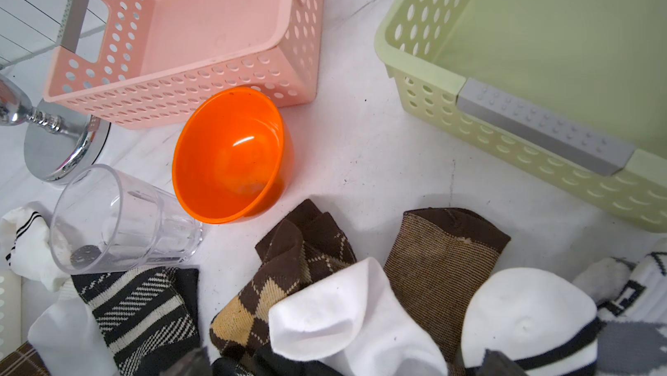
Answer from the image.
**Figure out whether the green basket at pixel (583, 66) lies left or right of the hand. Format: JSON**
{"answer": "right"}

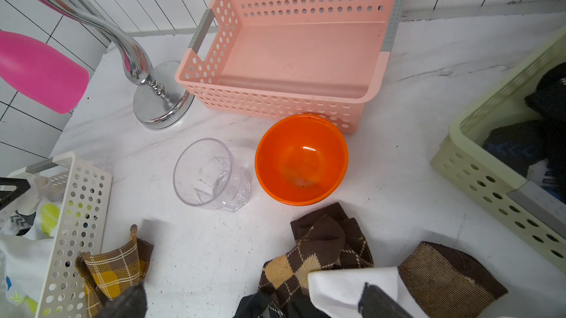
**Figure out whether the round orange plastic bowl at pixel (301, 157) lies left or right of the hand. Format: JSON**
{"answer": "right"}

